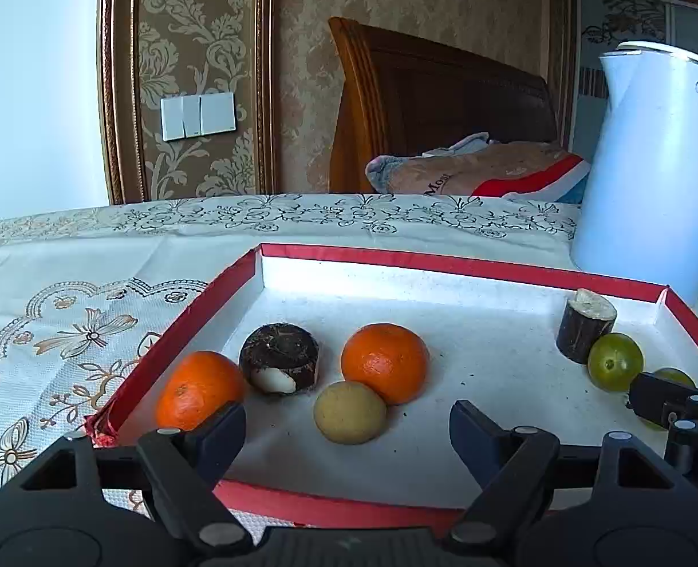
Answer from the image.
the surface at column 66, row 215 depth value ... 0.509 metres.
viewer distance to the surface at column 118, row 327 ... 0.263 metres.
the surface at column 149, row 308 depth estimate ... 0.289 metres.
